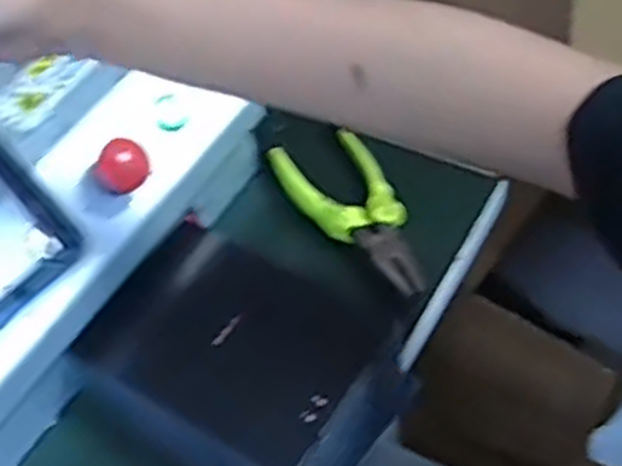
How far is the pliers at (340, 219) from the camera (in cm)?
54.7
